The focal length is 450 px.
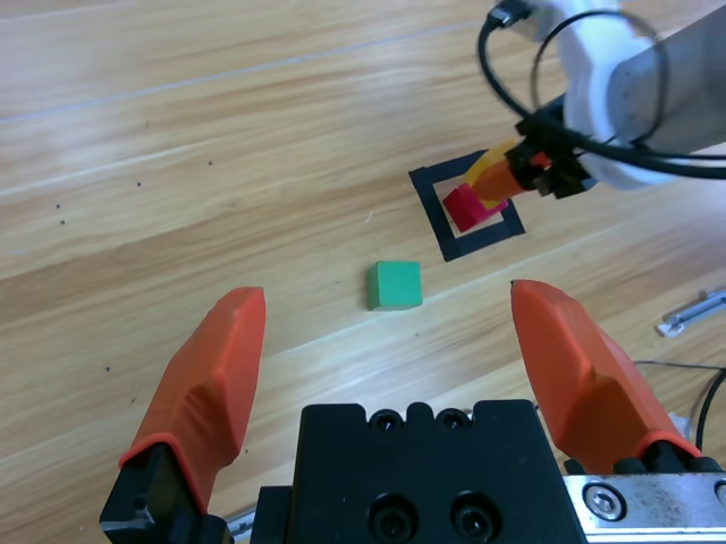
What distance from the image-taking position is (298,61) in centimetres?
47.0

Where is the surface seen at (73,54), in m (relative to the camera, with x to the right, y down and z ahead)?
(-0.278, -0.213, 0.424)

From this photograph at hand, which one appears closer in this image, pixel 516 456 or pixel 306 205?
pixel 516 456

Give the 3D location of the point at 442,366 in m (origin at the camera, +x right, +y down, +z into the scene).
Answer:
(0.079, 0.089, 0.434)

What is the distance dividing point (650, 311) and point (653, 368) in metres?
0.064

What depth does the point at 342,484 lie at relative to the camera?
66 mm

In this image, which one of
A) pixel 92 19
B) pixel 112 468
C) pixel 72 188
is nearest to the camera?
pixel 112 468

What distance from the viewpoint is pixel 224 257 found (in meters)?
0.413

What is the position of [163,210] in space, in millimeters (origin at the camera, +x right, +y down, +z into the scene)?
(-183, -60, 411)

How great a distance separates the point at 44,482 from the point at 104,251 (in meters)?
0.192

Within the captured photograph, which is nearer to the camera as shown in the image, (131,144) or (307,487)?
(307,487)

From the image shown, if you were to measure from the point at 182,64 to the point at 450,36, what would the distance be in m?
0.301

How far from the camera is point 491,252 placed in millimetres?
470

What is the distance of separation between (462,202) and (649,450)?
376 mm

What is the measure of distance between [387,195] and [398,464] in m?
0.407

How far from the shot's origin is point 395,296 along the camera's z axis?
396 mm

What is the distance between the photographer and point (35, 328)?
37.0cm

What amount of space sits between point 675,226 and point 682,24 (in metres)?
0.299

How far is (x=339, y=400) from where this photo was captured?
0.407m

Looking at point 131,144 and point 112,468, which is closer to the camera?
point 112,468

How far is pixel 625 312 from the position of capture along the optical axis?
0.487m

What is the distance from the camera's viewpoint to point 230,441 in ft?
0.345

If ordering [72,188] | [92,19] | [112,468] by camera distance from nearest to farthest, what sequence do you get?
[112,468]
[72,188]
[92,19]
